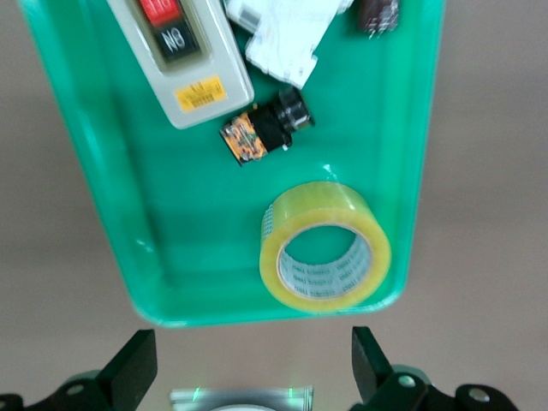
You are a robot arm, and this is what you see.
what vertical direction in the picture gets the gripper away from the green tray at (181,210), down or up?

Down

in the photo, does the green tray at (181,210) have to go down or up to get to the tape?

Down

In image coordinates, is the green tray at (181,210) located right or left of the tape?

Left

